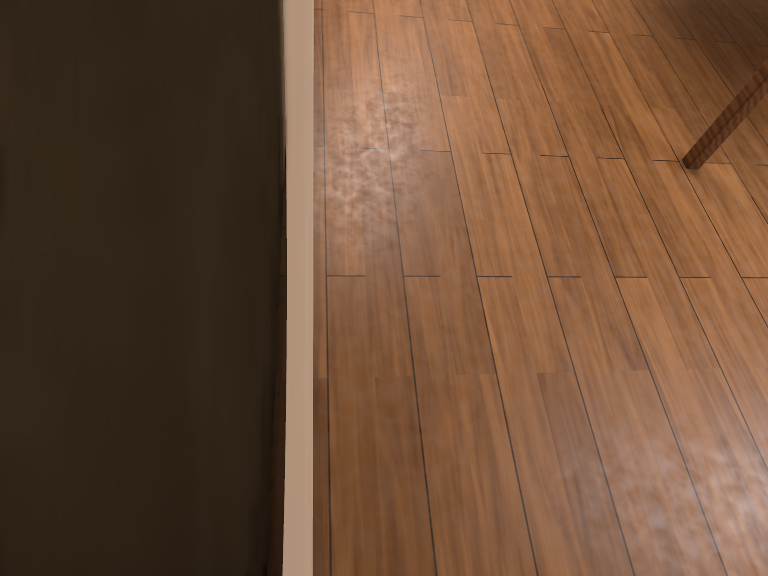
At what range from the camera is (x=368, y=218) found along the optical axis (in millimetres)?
1646

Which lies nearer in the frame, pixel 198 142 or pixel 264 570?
pixel 198 142

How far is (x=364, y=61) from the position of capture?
2.099m

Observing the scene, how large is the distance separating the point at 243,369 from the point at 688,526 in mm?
1214

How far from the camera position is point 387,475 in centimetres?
122.0

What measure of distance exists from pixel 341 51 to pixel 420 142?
0.616 meters

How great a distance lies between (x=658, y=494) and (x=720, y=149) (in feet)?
5.104

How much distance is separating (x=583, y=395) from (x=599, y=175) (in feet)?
3.066

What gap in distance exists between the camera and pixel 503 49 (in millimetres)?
2277

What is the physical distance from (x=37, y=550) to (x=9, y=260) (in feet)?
0.354

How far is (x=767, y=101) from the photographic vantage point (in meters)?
2.319

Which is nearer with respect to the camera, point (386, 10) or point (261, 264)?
point (261, 264)

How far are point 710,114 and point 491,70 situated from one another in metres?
1.010

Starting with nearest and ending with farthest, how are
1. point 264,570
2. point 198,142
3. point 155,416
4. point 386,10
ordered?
point 155,416 → point 198,142 → point 264,570 → point 386,10

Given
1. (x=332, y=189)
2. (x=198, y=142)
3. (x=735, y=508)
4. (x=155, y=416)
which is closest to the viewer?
(x=155, y=416)

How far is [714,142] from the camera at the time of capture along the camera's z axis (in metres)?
1.860

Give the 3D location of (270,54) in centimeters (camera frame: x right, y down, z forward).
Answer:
(-26.8, -55.1, 115.6)

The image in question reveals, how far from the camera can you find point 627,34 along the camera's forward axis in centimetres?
248.5

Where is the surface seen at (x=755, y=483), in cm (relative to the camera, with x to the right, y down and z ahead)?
(100.5, 52.9, 132.5)

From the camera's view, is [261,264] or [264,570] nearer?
[261,264]

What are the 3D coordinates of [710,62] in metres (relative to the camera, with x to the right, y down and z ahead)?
(1.627, -1.123, 2.441)

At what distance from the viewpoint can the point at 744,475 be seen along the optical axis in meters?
1.334

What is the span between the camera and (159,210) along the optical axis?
0.325m
